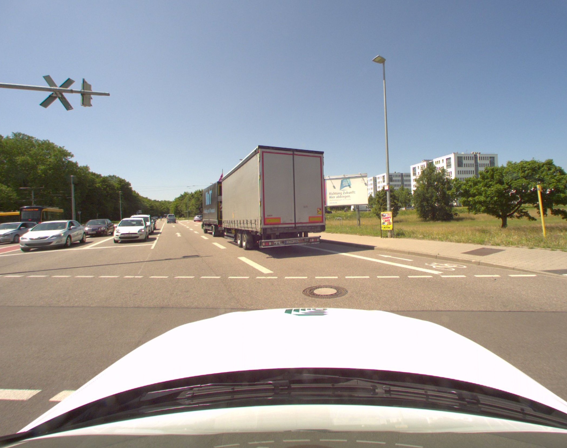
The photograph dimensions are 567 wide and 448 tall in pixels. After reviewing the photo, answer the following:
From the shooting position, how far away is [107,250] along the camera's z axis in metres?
13.3

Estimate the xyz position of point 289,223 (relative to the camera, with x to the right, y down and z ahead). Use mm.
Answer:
(250, -15, 8778)

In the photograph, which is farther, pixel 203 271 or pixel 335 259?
pixel 335 259

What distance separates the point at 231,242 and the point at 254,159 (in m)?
6.84

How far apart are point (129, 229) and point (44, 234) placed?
3.59 m

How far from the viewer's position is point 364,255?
8670mm

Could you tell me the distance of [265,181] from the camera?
847cm

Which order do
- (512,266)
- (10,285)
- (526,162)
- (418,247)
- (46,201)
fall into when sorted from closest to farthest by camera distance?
(512,266)
(10,285)
(418,247)
(526,162)
(46,201)

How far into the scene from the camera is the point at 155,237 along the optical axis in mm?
20087

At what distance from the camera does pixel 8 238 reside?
2024cm

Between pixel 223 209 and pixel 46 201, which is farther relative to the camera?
pixel 46 201

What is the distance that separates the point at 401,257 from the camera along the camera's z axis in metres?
8.02

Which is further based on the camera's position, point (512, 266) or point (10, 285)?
point (10, 285)

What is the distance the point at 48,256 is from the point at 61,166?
78200 millimetres

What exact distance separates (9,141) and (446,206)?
103 m

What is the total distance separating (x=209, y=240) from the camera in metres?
17.3

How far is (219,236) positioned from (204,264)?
35.2 ft

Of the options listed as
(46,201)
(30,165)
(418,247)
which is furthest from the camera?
(46,201)

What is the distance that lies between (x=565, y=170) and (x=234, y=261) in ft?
102

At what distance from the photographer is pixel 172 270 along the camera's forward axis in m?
7.63

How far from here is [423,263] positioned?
23.1 ft

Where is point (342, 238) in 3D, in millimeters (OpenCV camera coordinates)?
(3206, 738, 13750)

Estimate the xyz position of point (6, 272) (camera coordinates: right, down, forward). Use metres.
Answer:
(-8.12, 1.38, 8.43)
